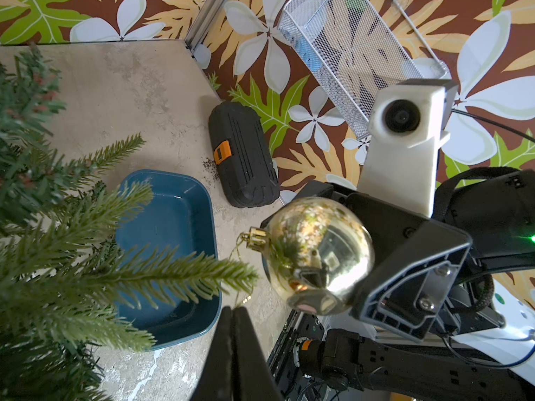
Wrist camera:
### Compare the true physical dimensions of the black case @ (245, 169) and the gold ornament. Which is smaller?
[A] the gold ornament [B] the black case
[A]

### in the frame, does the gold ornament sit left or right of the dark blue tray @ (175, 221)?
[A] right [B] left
[A]

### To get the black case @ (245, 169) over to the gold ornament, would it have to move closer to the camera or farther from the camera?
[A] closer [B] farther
[A]

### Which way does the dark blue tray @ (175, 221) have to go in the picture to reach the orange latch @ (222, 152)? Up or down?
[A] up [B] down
[A]

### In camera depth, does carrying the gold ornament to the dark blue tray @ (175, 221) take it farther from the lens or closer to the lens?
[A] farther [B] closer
[A]

